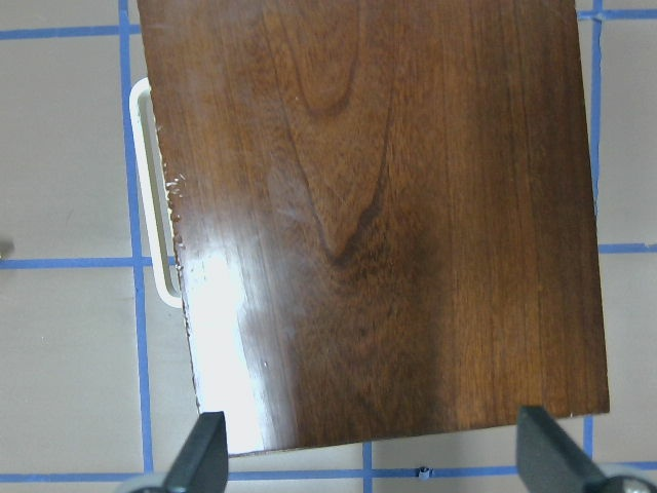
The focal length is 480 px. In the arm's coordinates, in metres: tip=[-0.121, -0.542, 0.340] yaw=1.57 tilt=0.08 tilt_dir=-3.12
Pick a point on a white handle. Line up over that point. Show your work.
White handle: pixel (140, 92)
Spot straight below the gripper: (353, 334)
Gap right in the image ≈ -0.149 m
Gap up in the image ≈ 0.167 m
Image right, in the arm's axes = (cos(yaw), sin(yaw)) = (cos(1.57), sin(1.57)) = (0.001, 1.000)
Image up, in the arm's axes = (-sin(yaw), cos(yaw)) = (-1.000, 0.001)
Move = gap right × image right + gap up × image up = -0.149 × (0.001, 1.000) + 0.167 × (-1.000, 0.001) = (-0.167, -0.149) m
New position = tip + move = (-0.121, -0.542) + (-0.167, -0.149) = (-0.288, -0.691) m
Length of the move = √((-0.167)² + (-0.149)²) = 0.224 m
Lined up before the move (within 0.02 m)? 0.224 ≥ 0.02, so no
